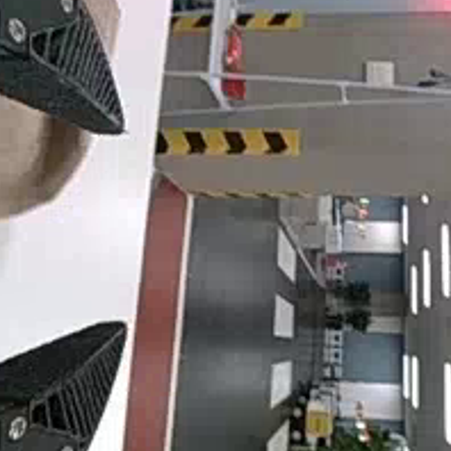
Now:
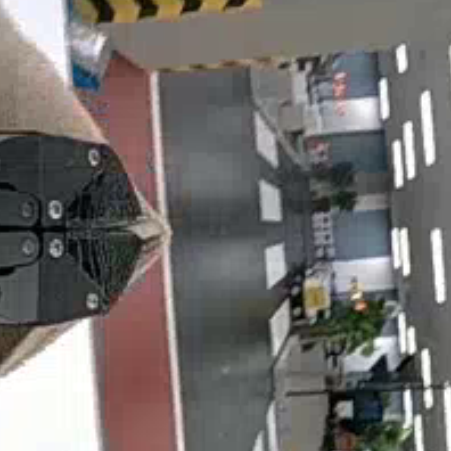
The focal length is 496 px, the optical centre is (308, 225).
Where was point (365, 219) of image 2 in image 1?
[377, 342]
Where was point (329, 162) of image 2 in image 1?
[346, 280]
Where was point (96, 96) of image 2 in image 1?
hidden
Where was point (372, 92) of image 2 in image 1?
[394, 217]
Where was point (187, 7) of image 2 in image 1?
[232, 150]
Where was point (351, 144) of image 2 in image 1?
[370, 264]
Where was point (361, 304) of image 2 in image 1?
[364, 435]
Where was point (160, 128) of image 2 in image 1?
[189, 244]
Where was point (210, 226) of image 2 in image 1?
[222, 340]
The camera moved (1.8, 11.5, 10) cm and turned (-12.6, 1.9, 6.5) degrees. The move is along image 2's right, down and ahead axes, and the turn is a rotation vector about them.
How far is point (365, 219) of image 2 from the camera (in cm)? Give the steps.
Match in image 1: (377, 342)
Lens distortion: small
Corrected for the turn = (377, 342) rotated by (12.6, -1.9, -6.5) degrees = (365, 223)
Parallax in y = 223 - 219 = 4 px, too small to triangulate
Depth: about 1190.2 cm
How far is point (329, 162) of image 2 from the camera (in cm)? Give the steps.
Match in image 1: (346, 280)
Lens distortion: small
Corrected for the turn = (346, 280) rotated by (12.6, -1.9, -6.5) degrees = (329, 167)
Parallax in y = 167 - 162 = 5 px, too small to triangulate
Depth: about 1194.7 cm
